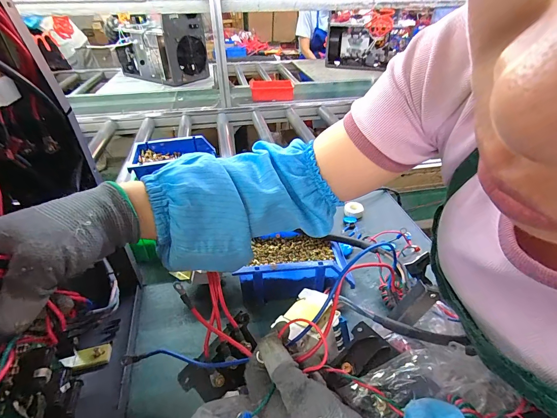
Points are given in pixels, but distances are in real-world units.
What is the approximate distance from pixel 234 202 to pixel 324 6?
3.895 feet

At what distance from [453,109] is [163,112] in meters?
1.207

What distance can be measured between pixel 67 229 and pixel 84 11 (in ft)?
3.665

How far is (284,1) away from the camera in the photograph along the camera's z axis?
1138 millimetres

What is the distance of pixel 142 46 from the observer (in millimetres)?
1464

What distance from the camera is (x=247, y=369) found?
294mm

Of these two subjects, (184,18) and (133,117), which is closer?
(133,117)

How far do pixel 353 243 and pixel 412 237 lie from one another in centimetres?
16.3

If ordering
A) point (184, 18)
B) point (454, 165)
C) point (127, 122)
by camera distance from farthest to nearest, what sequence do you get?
point (184, 18) > point (127, 122) > point (454, 165)

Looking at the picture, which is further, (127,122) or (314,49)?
(314,49)

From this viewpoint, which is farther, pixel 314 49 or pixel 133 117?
pixel 314 49

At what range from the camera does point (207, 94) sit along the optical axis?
4.702 feet

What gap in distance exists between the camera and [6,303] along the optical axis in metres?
0.181

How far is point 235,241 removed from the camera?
0.292m

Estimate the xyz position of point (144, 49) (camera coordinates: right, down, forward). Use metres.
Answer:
(-0.676, -0.801, 1.480)

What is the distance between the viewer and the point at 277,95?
4.314 ft

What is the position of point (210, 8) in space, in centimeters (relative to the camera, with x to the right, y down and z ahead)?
(-25.6, -75.2, 110.8)

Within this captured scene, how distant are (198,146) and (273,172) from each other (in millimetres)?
391

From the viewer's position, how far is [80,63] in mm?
1850

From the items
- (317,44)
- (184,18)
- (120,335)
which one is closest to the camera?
(120,335)

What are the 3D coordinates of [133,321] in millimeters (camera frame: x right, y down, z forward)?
(-209, 162, 425)

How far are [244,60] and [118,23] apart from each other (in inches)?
32.52

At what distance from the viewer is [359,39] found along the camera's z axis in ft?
5.960
